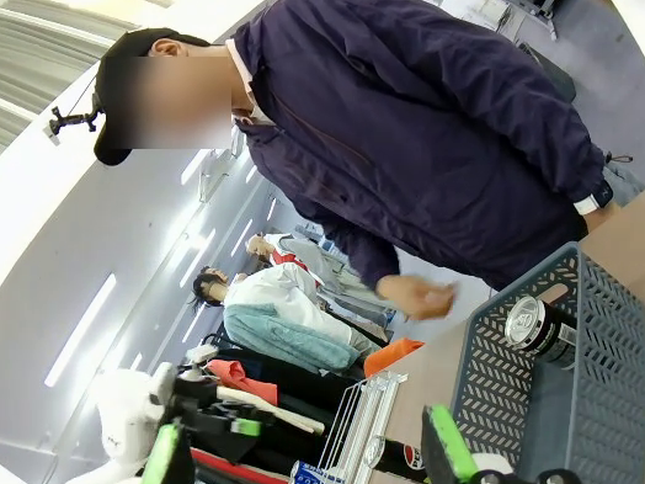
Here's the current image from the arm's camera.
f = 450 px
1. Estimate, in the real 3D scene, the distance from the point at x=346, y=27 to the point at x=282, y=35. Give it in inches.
Around 4.0 inches
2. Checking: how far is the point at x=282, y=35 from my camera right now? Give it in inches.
Around 23.8 inches
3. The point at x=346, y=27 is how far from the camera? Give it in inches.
Around 21.9 inches
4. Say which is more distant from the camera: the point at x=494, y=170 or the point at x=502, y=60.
The point at x=494, y=170
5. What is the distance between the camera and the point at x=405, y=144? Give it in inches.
Around 24.0 inches
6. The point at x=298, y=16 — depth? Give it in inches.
Around 23.0 inches
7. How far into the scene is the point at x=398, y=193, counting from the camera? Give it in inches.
Around 25.8 inches
